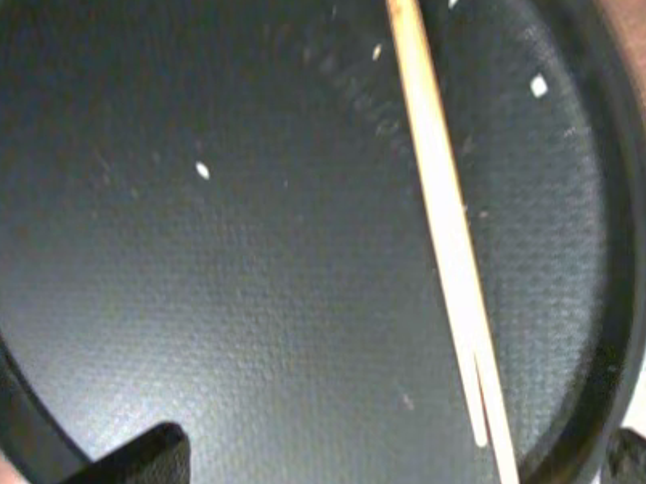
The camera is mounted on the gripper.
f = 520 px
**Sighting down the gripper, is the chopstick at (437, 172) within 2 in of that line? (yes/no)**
Yes

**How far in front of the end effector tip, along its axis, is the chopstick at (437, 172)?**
Around 0.120 m

